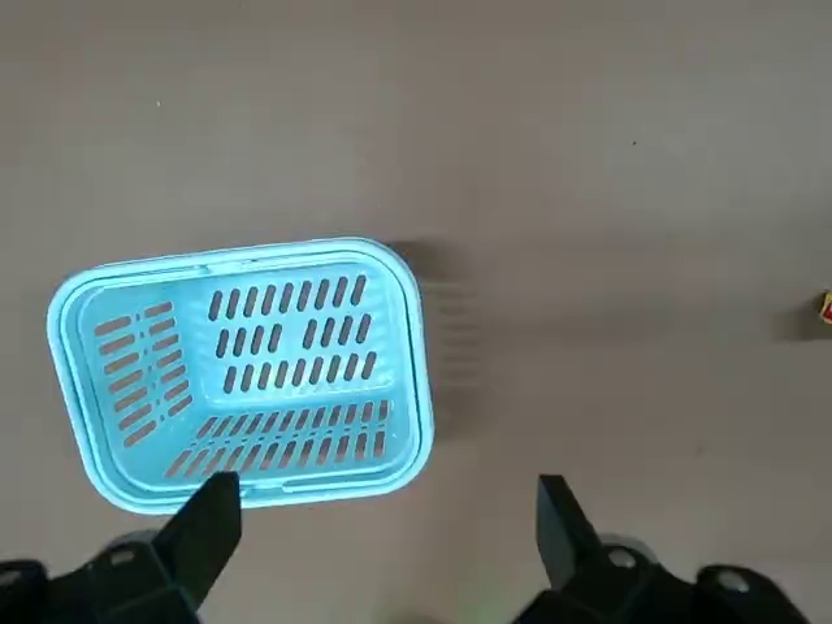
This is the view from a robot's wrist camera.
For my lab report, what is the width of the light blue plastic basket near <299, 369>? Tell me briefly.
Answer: Measured across, the light blue plastic basket near <299, 369> comes to 32.1 cm.
